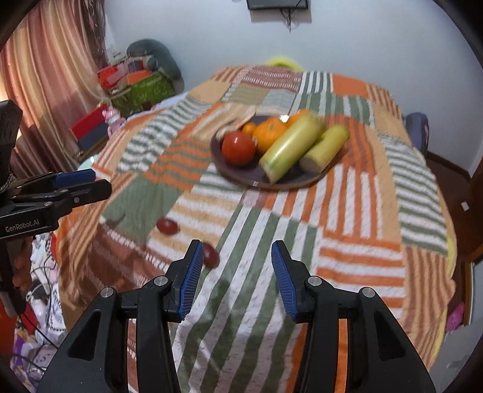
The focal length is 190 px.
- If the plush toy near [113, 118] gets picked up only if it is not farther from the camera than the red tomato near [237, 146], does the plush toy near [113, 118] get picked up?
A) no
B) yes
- A)
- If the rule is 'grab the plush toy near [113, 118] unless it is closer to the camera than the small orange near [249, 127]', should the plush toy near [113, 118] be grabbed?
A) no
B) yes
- B)
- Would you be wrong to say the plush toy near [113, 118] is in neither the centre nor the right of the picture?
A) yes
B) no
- B)
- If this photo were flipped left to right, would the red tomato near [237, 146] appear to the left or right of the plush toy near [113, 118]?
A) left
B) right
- A)
